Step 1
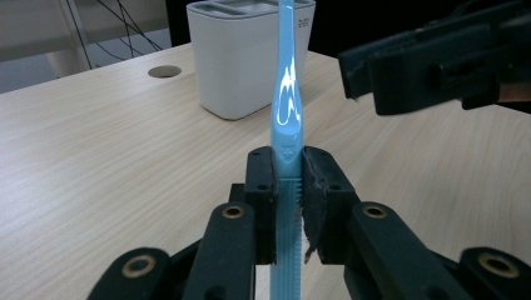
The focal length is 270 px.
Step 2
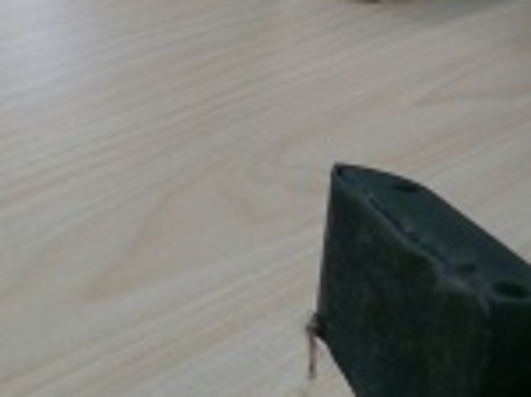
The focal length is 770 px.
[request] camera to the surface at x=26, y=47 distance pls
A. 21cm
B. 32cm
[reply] B
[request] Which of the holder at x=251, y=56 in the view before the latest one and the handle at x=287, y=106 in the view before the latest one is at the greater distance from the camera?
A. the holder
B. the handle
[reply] A
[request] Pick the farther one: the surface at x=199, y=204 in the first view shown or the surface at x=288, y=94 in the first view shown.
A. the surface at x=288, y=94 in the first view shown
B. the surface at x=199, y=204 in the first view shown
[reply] B
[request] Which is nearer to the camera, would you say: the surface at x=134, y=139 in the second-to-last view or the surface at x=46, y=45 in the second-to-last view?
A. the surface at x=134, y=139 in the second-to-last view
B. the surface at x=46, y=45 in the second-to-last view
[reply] A
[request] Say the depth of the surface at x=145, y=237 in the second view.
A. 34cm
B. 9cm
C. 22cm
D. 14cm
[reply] C
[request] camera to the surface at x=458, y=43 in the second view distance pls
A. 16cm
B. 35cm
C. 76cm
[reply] B
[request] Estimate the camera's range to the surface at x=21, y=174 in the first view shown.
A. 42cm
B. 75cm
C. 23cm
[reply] C
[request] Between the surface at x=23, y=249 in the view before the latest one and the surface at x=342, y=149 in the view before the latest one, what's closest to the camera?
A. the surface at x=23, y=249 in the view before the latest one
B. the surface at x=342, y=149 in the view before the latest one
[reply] A
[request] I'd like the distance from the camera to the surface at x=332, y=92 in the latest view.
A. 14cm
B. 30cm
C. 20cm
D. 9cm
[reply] B
